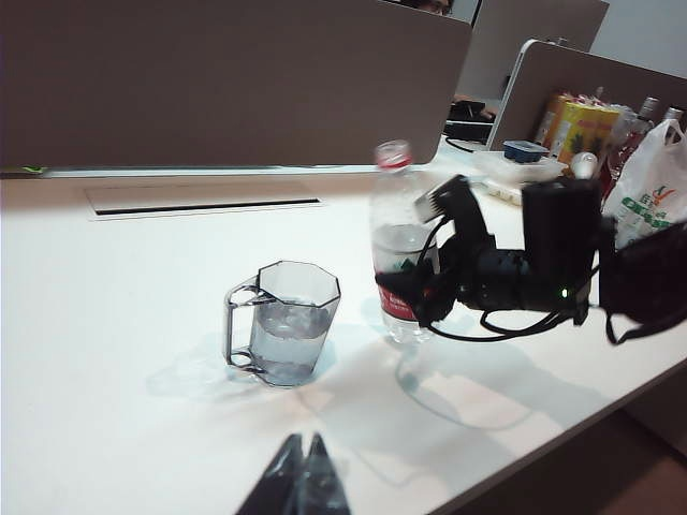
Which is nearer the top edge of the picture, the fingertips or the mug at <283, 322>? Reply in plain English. The mug at <283, 322> is nearer the top of the picture than the fingertips.
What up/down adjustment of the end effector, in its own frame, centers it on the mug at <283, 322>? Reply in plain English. Move the gripper 0.186 metres down.
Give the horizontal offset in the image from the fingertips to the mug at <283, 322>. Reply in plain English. 0.056 metres left, roughly.
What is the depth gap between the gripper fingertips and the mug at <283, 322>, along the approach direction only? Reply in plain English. 0.294 metres forward.
